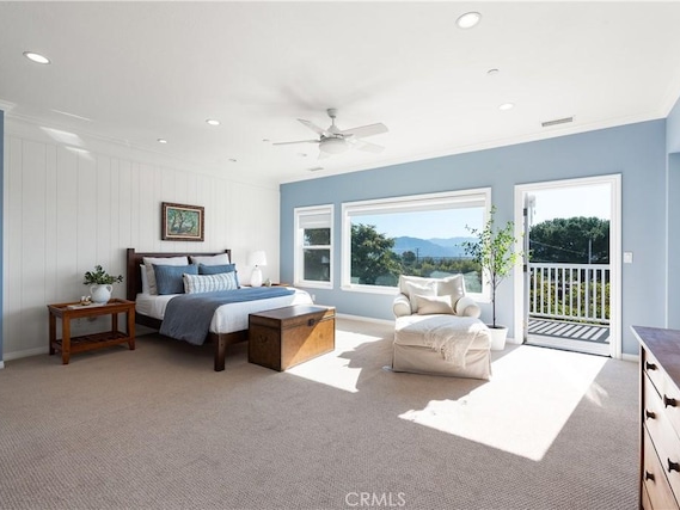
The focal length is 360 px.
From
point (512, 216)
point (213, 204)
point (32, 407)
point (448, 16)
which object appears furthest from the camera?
point (213, 204)

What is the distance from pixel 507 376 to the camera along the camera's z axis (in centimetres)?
334

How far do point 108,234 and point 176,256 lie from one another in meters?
0.94

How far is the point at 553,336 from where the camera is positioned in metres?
4.93

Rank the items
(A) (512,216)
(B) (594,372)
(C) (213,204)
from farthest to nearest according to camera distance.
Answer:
(C) (213,204) → (A) (512,216) → (B) (594,372)

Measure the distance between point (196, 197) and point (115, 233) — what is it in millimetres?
1326

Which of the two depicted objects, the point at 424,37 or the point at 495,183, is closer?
the point at 424,37

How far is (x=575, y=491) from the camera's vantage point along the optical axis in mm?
1768

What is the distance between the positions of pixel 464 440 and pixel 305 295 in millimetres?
2968

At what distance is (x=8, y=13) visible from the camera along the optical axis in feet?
7.09

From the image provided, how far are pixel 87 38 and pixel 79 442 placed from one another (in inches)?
104

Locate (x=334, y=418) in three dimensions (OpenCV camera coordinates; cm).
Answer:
(-4, 116, 252)

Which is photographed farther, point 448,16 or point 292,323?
point 292,323

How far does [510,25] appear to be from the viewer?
226cm

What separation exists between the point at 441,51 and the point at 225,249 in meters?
4.64

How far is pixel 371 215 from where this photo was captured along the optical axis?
5999 mm

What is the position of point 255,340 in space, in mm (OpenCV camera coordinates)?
(-878, 892, 3683)

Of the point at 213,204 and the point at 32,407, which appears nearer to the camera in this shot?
the point at 32,407

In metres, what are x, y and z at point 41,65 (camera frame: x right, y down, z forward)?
(-2.33, -1.48, 2.76)

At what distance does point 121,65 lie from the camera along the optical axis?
275 cm

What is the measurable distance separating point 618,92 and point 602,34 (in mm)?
1168

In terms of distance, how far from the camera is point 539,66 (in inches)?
108

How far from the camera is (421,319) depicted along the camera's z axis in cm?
369
